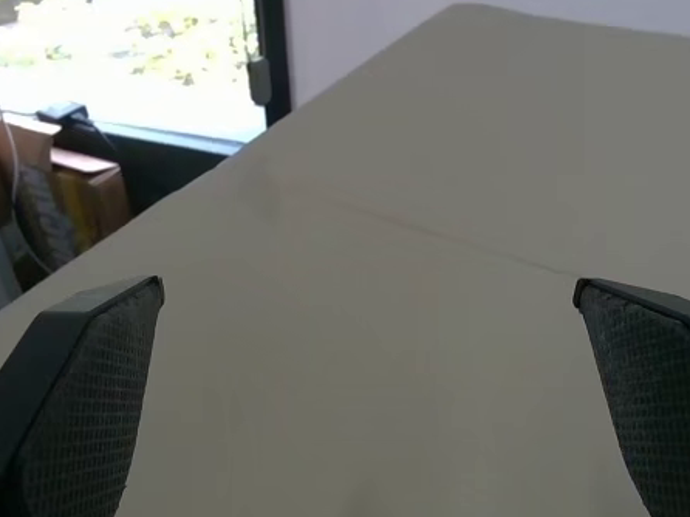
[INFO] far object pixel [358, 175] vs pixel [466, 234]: Pixel [358, 175]
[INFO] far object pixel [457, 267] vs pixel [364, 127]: Pixel [364, 127]
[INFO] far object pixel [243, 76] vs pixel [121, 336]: Pixel [243, 76]
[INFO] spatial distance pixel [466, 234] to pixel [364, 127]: 0.148 meters
